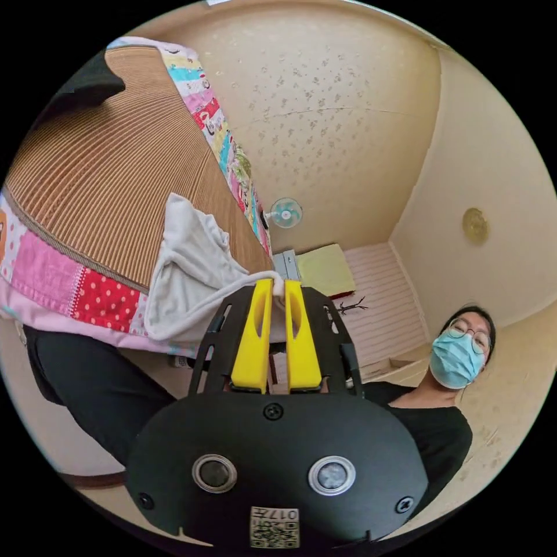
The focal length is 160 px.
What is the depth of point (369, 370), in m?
3.10
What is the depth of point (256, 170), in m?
1.93
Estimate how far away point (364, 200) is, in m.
2.67
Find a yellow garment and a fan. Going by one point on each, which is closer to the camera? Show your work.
Yellow garment: at (325, 270), depth ≈ 359.4 cm
Fan: at (285, 213), depth ≈ 231.5 cm
Compare the depths: 231.5 < 359.4
Closer: fan
